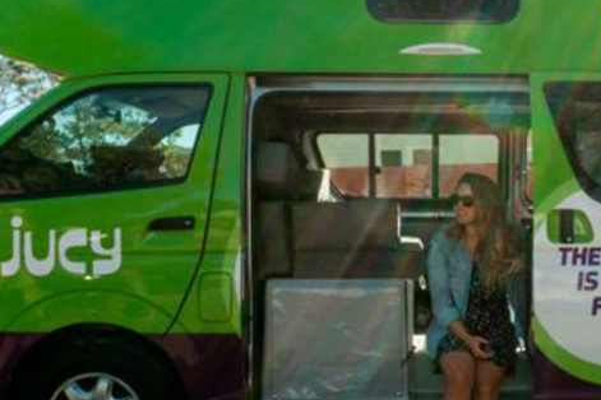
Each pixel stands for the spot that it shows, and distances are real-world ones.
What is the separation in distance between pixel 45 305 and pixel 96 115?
96 cm

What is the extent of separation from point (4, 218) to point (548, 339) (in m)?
2.69

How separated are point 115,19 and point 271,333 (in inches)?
69.5

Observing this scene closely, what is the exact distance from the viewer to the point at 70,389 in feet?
13.4

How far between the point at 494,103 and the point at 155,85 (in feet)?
6.39

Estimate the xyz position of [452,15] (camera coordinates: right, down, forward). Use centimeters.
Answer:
(74, -90, 394)

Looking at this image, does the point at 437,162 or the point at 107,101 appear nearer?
the point at 107,101

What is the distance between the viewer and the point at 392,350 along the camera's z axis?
14.0 ft

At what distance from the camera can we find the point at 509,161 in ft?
20.2

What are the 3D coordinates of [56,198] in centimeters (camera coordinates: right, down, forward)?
(-118, -1, 404)

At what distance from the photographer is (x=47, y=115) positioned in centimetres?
409

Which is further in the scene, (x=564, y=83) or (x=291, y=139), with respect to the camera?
(x=291, y=139)

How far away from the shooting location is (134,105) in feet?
13.4

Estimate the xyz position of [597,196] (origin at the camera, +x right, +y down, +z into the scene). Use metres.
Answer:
(1.43, -0.02, 3.80)

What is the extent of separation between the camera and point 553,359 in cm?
382

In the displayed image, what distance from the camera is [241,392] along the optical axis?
13.1 ft

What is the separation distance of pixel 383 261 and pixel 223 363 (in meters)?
1.22

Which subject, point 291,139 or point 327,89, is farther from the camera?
point 291,139

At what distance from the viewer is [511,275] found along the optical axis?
4.25 metres

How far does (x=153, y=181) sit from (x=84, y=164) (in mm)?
364

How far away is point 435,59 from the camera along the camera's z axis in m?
3.90
